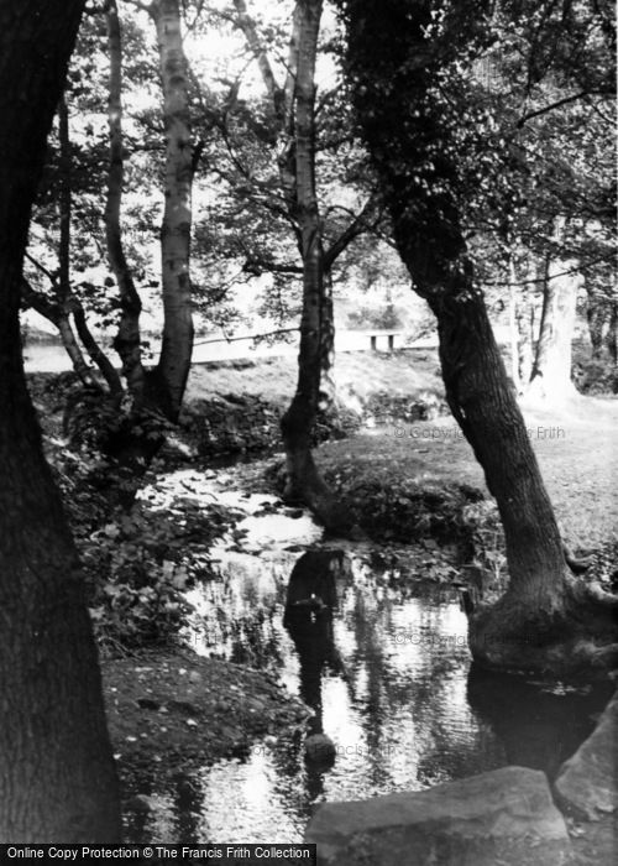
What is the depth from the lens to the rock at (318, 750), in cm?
639.8
